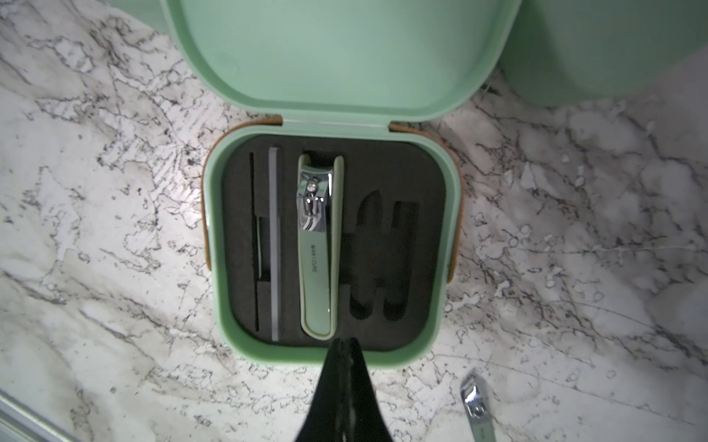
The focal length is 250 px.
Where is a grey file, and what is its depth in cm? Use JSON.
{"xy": [273, 245], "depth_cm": 11.7}
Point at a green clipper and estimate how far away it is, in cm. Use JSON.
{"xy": [318, 245], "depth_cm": 11.6}
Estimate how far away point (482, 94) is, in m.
0.11
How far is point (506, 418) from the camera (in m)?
0.16
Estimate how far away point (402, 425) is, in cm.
15.9
